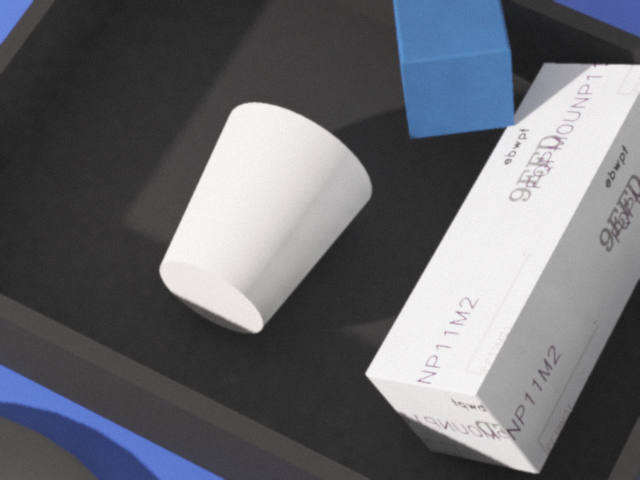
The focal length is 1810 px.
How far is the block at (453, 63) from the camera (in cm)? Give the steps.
True size ≈ 5.6 cm
Edge pixels: (401, 69), (510, 57)
Size in the image = √((510 − 401)² + (69 − 57)²) = 110 px
Distance from the camera = focal length × true size / size in the image = 1810 × 5.6 / 110 = 92.1 cm
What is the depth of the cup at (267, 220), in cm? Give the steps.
True size ≈ 11.8 cm
Edge pixels: (216, 323), (316, 124)
Size in the image = √((316 − 216)² + (323 − 124)²) = 223 px
Distance from the camera = focal length × true size / size in the image = 1810 × 11.8 / 223 = 95.8 cm
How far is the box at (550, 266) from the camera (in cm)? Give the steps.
True size ≈ 9.7 cm
Edge pixels: (456, 216), (624, 305)
Size in the image = √((624 − 456)² + (305 − 216)²) = 190 px
Distance from the camera = focal length × true size / size in the image = 1810 × 9.7 / 190 = 92.4 cm
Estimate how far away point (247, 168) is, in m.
0.93
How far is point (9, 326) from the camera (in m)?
0.91
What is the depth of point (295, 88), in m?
1.04
